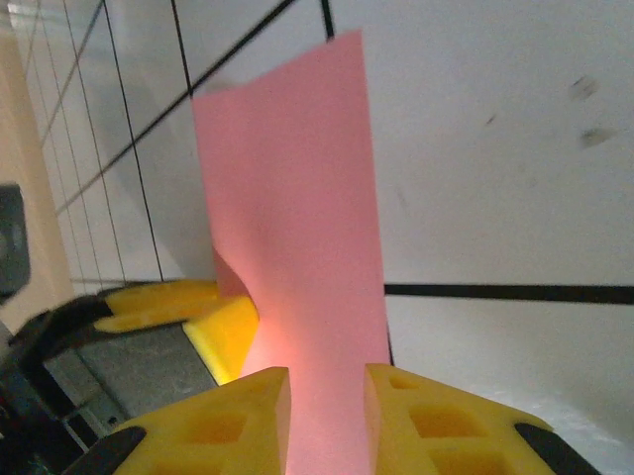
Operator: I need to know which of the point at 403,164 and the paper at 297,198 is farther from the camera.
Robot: the paper at 297,198
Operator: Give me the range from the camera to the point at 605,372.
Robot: about 8.2 centimeters
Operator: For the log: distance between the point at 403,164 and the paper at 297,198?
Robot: about 4.9 centimeters
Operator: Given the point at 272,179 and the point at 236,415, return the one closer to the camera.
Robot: the point at 236,415
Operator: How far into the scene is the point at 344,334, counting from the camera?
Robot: about 14.2 centimeters
